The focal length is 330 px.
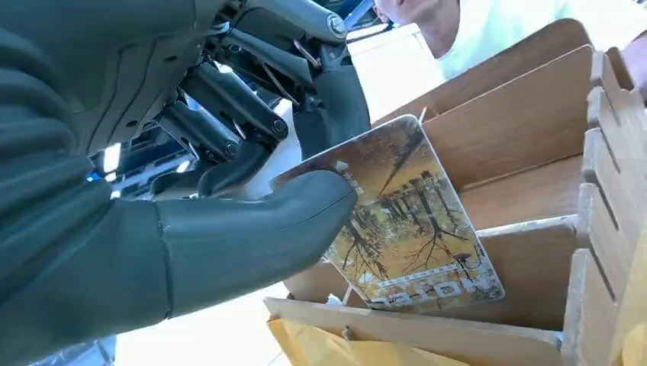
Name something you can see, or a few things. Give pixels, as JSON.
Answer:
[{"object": "box", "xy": [519, 115]}, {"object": "card", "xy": [412, 229]}]

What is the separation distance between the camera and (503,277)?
11.7 cm

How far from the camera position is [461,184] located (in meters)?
0.214

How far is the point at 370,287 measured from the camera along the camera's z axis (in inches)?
5.14
